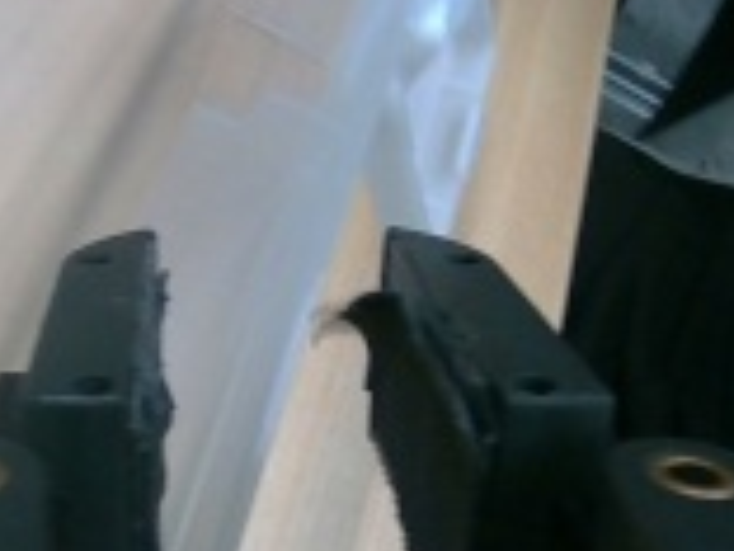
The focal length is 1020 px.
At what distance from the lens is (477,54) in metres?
0.239

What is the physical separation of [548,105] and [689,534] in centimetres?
27.0

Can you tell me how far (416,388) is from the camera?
3.94 inches

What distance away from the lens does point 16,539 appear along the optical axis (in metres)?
0.065

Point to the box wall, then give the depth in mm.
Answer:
[270,228], 145 mm

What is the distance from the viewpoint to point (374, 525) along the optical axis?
0.770 feet

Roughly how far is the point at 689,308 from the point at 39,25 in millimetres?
225

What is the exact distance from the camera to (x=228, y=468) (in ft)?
0.376

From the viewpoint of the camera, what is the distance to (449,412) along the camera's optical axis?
0.090 meters

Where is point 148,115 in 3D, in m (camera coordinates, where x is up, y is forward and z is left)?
(0.041, 0.262, 0.057)

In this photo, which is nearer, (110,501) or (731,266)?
(110,501)

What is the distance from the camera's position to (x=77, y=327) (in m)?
0.091

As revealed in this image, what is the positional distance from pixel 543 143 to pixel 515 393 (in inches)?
9.67

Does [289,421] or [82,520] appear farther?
[289,421]

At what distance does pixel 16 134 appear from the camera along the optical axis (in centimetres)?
24.0

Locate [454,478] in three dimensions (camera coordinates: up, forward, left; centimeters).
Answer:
(-1.7, 8.9, -0.7)

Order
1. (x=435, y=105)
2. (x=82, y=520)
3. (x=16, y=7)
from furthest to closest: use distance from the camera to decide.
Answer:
(x=16, y=7)
(x=435, y=105)
(x=82, y=520)
